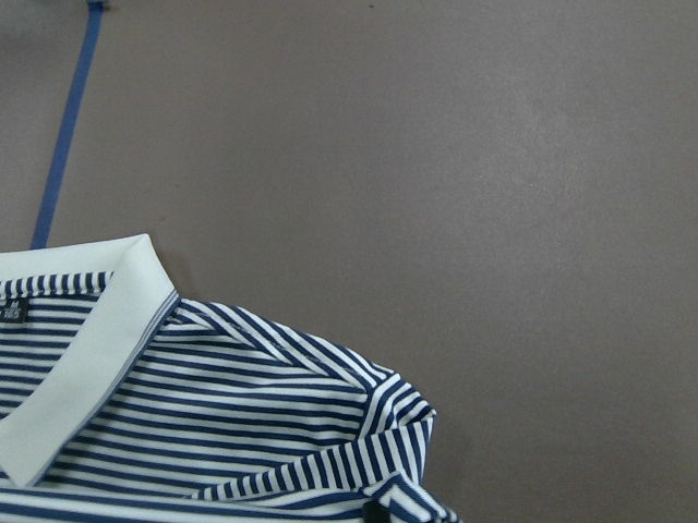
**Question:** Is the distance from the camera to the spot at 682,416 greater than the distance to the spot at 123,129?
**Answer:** No

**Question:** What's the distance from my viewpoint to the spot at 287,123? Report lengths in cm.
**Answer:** The camera is 28.9 cm from the spot at 287,123.

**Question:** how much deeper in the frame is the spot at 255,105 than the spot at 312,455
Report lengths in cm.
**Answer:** I'd say 7.6 cm.

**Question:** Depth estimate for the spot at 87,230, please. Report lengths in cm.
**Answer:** I'd say 28.6 cm.

